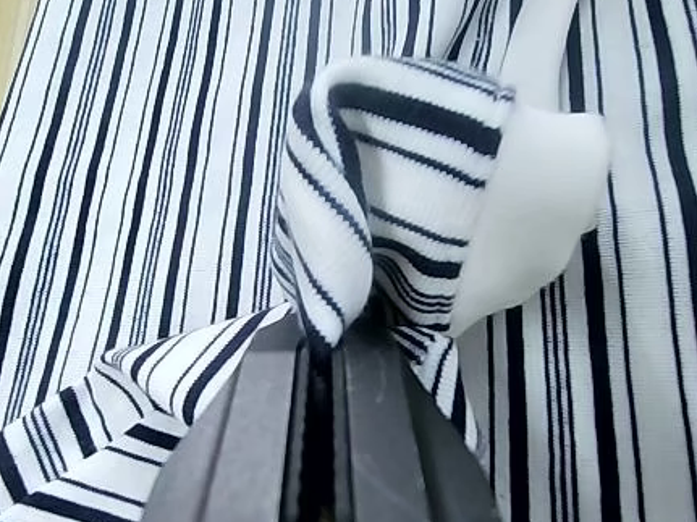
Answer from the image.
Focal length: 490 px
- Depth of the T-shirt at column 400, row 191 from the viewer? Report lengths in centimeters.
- 7.8 centimeters or so.
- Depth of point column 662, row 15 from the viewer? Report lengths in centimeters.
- 14.3 centimeters or so.
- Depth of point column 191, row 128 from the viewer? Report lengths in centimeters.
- 17.0 centimeters or so.
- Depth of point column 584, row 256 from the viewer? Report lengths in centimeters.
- 12.2 centimeters or so.
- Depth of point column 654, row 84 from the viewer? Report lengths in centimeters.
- 13.7 centimeters or so.
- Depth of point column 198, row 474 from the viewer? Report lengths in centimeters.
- 5.8 centimeters or so.
